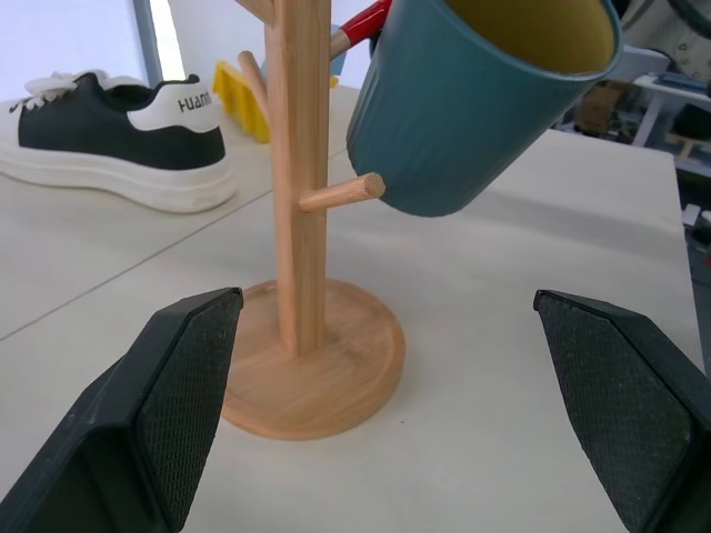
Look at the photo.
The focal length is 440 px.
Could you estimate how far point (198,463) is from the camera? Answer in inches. 3.0
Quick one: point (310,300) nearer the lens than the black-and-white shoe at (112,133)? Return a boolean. true
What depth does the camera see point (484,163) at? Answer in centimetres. 17.3
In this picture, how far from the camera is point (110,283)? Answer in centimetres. 31.9
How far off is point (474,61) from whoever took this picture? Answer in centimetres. 13.4
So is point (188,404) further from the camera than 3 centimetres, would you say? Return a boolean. true
